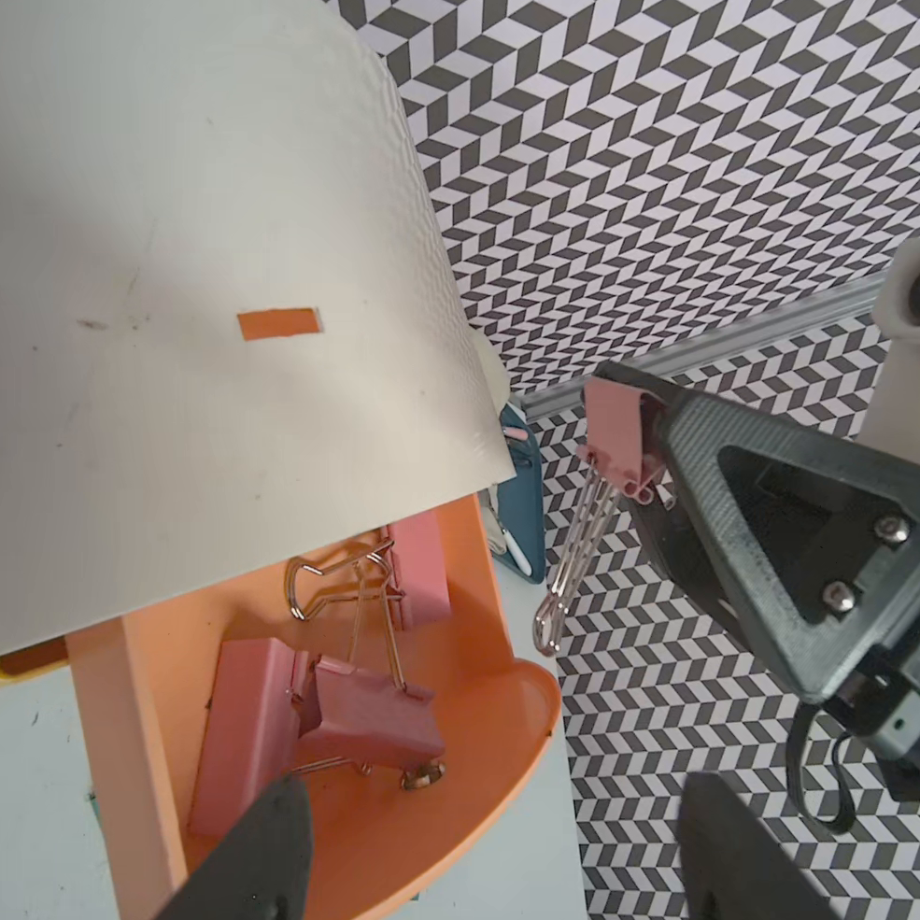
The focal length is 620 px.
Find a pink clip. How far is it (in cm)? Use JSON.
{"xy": [620, 408], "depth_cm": 19.1}
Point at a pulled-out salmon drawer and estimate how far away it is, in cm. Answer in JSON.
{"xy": [389, 836], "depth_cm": 19.9}
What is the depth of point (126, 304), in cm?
15.2
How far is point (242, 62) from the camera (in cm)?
17.8
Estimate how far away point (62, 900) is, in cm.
30.0
